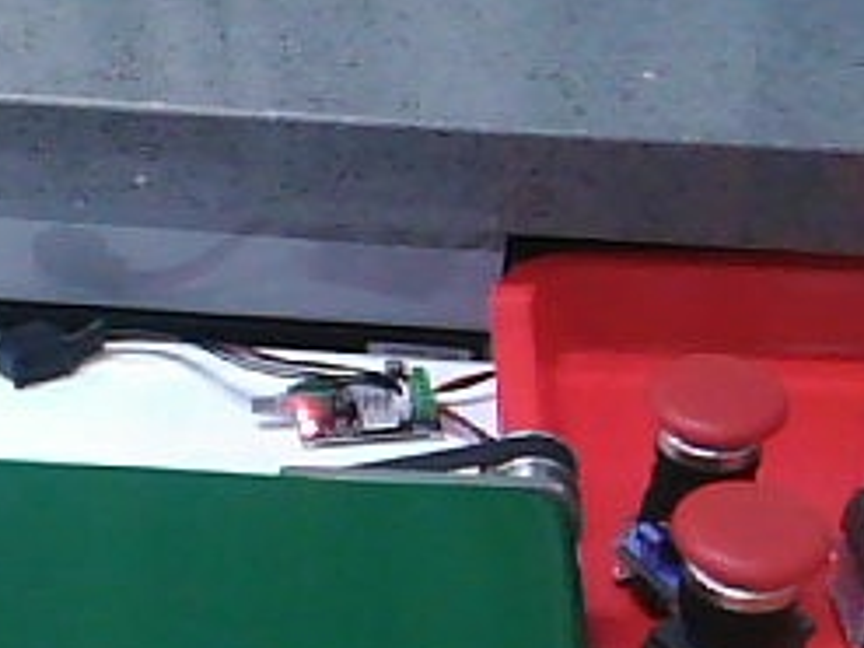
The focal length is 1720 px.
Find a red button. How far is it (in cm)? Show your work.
Position in the image: (718, 404)
Opposite edges: (655, 402), (785, 402)
Size in the image = 785 - 655 = 130 px
Actual size: about 3.4 cm
Depth = focal length * actual size / size in the image = 1720 * 3.4 / 130 = 45.0 cm
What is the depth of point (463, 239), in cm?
59.6
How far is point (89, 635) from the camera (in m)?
0.402
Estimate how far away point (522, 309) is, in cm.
58.1
